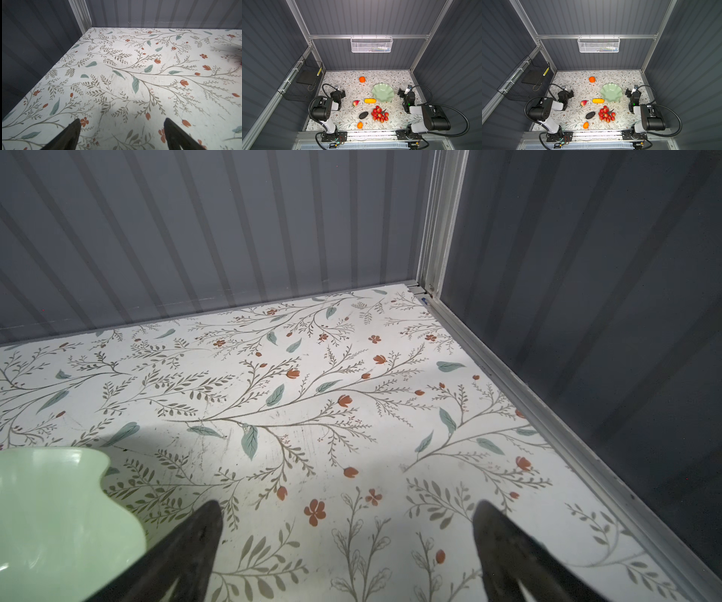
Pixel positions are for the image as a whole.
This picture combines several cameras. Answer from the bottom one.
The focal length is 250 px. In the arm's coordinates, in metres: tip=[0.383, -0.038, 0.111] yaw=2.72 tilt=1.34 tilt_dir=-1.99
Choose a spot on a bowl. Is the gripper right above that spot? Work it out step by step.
Bowl: at (58, 502)
Spot straight below the gripper: (349, 588)
Offset right in the picture: about -0.179 m
Offset up in the picture: about 0.034 m
Picture right, in the arm's axes = (cos(yaw), sin(yaw)) = (cos(2.72), sin(2.72)) = (-0.912, 0.409)
Picture up, in the arm's axes = (-sin(yaw), cos(yaw)) = (-0.409, -0.912)
Move = offset right * picture right + offset up * picture up = -0.179 * (-0.912, 0.409) + 0.034 * (-0.409, -0.912) = (0.149, -0.104) m
Goal = tip + move = (0.383, -0.038) + (0.149, -0.104) = (0.532, -0.142) m
Distance to move = sqrt(0.149^2 + (-0.104)^2) = 0.182 m
Lined up (within 0.02 m)? 0.182 >= 0.02, so no
